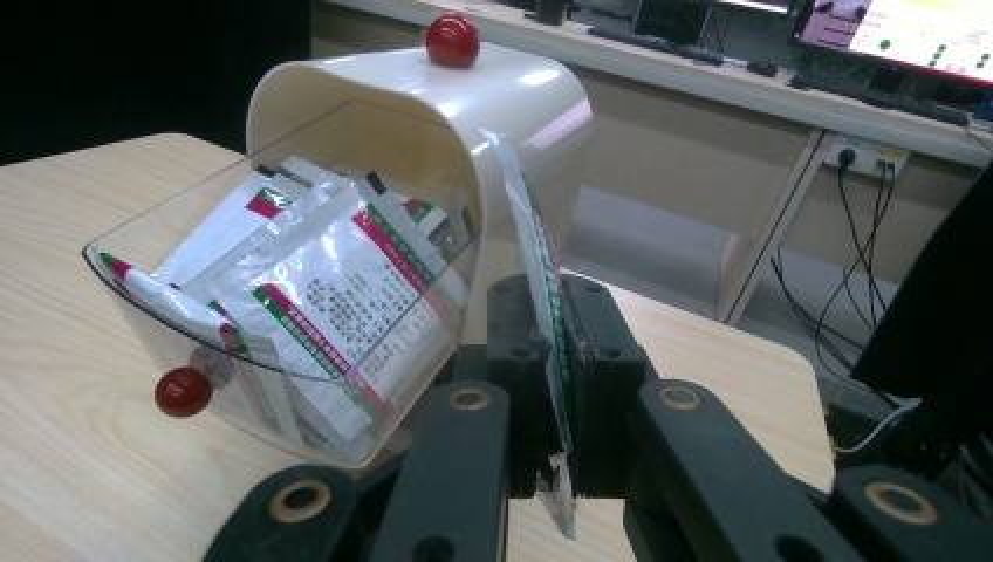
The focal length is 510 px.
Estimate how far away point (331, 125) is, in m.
0.274
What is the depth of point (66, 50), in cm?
91.1
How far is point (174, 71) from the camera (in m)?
1.073
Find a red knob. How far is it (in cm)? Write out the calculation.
Pixel: (183, 392)
Opposite edges: (183, 368), (183, 415)
Size in pixels = 415 - 368 = 47 px
Physical size: about 1.6 cm
Depth = focal length * physical size / size in pixels = 510 * 1.6 / 47 = 17.4 cm
